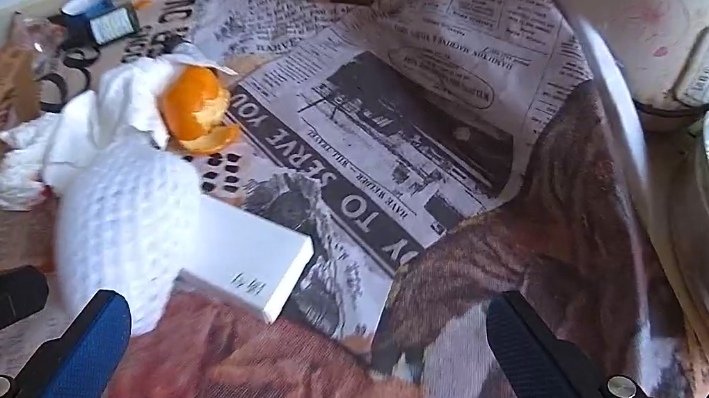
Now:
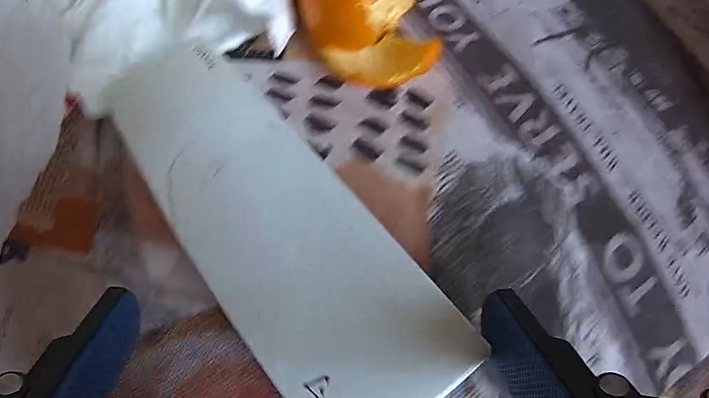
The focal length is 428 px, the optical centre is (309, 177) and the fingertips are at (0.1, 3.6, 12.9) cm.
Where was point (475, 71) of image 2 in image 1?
[264, 135]
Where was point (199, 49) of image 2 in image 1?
[116, 154]
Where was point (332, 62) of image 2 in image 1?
[185, 147]
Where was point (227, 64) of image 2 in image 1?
[132, 159]
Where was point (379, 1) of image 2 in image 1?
[203, 110]
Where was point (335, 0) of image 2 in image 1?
[180, 115]
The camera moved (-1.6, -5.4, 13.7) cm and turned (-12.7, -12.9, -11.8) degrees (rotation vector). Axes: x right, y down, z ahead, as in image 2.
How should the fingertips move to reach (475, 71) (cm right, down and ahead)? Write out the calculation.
Match in image 1: (264, 135)
Lens distortion: too large to triangulate
Estimated depth ≈ 15.4 cm
Right of the camera ≈ 6.5 cm
Down from the camera ≈ -4.1 cm
From the fingertips = (right, down, depth) − fingertips = (6.5, -4.1, 15.4) − (0.1, 3.6, 12.9) = (6.4, -7.7, 2.5) cm
If I closed now, would that point be between the fingertips? no
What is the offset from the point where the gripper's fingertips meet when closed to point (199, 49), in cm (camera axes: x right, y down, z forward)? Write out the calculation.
Match in image 1: (116, 154)
Lens distortion: too large to triangulate
Estimated depth ≈ 16.5 cm
Right of the camera ≈ -4.5 cm
Down from the camera ≈ -5.2 cm
From the fingertips = (right, down, depth) − fingertips = (-4.5, -5.2, 16.5) − (0.1, 3.6, 12.9) = (-4.6, -8.8, 3.6) cm
If I closed now, would that point be between the fingertips? no
